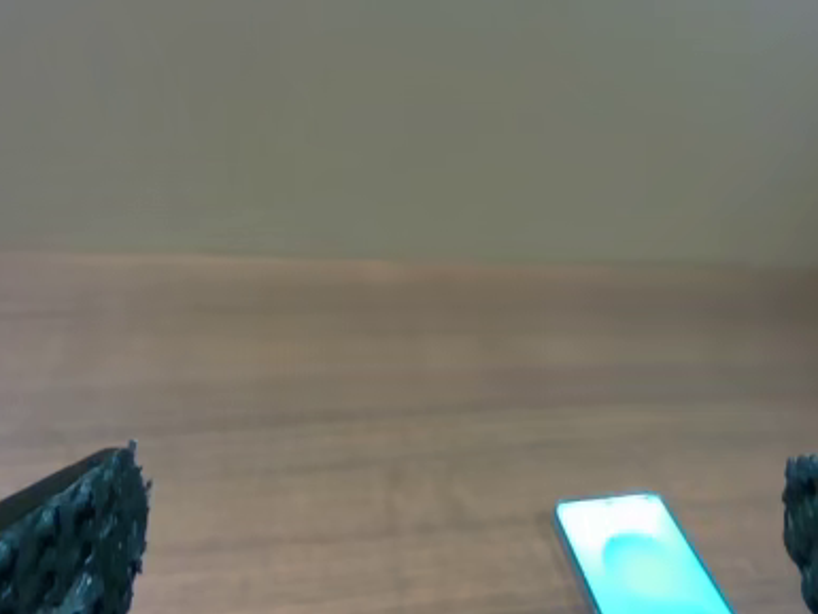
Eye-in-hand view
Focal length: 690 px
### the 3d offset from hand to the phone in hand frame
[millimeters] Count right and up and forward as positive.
(89, -237, 169)

